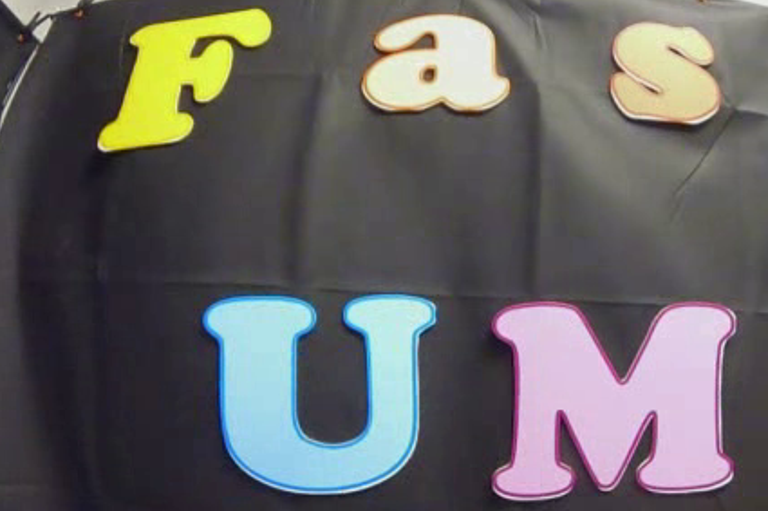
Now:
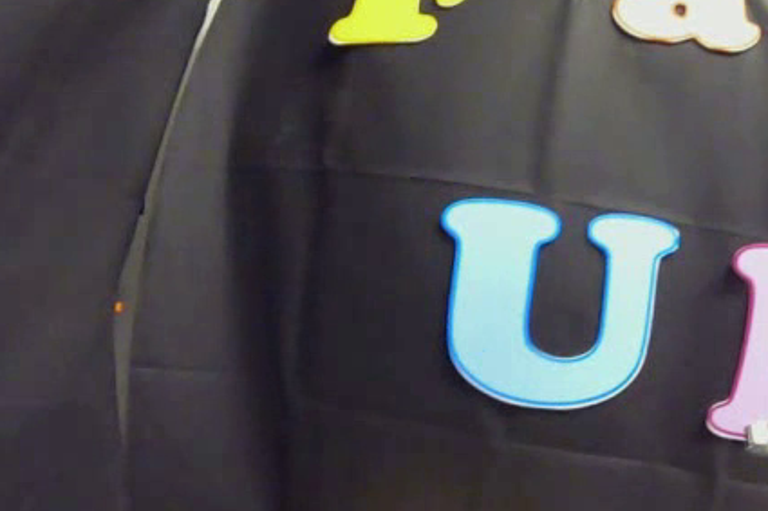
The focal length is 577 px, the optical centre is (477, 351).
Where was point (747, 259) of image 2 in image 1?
[505, 322]
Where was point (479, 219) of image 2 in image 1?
[238, 318]
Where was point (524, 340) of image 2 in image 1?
[298, 431]
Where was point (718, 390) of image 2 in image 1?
[499, 455]
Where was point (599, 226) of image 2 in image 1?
[354, 310]
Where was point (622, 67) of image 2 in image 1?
[371, 143]
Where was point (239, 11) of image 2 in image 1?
[26, 119]
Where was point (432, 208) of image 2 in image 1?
[195, 312]
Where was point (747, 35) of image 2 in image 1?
[496, 90]
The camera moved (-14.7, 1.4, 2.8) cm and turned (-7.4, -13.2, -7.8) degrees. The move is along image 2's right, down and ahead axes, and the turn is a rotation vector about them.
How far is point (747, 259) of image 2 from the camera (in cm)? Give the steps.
Same point in image 1: (505, 322)
Lens distortion: too large to triangulate
Depth by eye ~ 75.5 cm
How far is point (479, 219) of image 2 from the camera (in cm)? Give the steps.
Same point in image 1: (238, 318)
Lens distortion: too large to triangulate
Depth by eye ~ 80.9 cm
